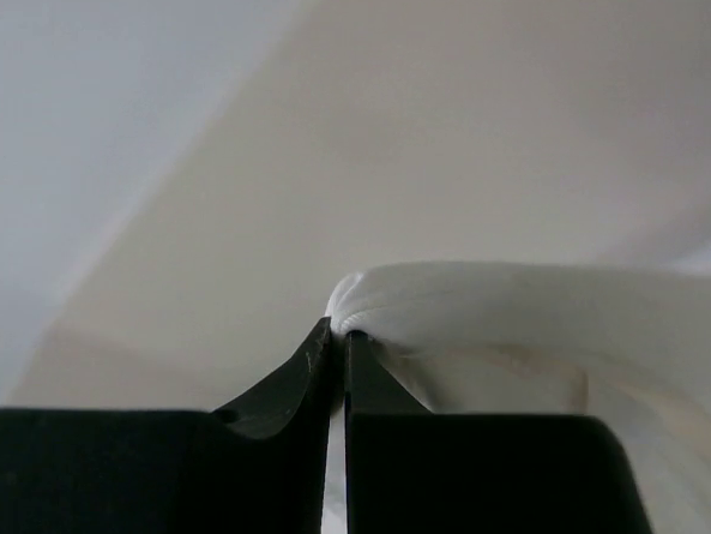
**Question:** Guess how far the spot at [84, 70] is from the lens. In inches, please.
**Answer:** 18.7 inches

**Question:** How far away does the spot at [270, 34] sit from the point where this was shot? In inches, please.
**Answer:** 17.1 inches

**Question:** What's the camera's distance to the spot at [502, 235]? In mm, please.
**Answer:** 633 millimeters

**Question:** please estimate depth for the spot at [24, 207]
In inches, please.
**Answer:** 24.1 inches

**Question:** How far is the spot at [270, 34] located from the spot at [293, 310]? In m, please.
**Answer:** 0.441 meters

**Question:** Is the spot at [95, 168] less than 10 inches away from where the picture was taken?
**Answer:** Nope

